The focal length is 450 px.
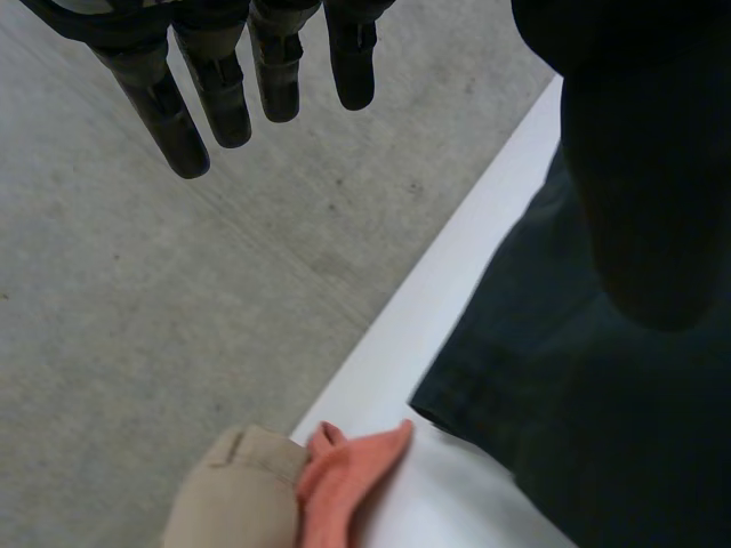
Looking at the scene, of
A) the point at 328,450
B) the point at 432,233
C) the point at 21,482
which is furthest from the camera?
the point at 432,233

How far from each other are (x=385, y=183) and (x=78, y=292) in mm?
433

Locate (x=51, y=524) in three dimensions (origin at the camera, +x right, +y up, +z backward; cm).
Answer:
(-36.2, -28.4, -51.2)

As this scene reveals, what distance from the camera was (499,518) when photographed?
227mm

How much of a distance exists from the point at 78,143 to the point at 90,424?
0.343m

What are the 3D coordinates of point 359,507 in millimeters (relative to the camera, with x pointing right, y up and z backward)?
(-5, -171, -331)

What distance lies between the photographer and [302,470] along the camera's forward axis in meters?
0.396

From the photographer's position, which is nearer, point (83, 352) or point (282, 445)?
point (282, 445)

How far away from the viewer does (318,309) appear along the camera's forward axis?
24.81 inches

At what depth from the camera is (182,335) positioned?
1.872ft

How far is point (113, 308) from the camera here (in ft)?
1.796

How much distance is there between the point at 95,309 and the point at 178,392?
14.2 cm

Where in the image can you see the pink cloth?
(348, 474)

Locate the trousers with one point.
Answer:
(571, 401)

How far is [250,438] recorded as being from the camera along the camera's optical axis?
0.396 metres

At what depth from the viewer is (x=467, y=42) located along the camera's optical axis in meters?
0.744

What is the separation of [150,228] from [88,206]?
0.074 metres

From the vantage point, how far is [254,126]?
2.026ft

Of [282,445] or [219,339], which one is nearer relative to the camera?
[282,445]
